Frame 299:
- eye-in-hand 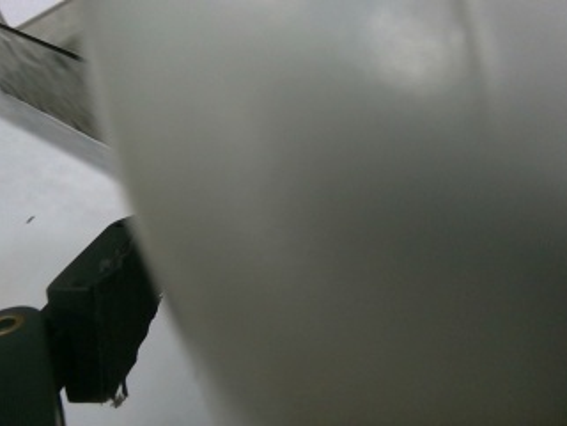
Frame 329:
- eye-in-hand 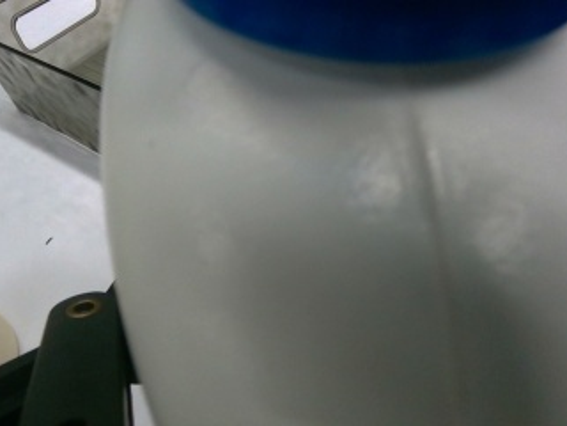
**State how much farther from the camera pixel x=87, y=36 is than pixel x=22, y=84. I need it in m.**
0.049 meters

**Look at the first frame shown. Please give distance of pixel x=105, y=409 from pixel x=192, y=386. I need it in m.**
0.043 meters

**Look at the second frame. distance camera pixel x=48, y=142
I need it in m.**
0.291 meters

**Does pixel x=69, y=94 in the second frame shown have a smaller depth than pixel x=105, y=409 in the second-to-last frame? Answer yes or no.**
no

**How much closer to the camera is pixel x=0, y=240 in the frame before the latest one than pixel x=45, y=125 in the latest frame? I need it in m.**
0.075 meters

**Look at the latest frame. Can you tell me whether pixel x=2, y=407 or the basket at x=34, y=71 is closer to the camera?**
pixel x=2, y=407

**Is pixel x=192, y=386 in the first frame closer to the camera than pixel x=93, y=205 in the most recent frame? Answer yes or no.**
yes

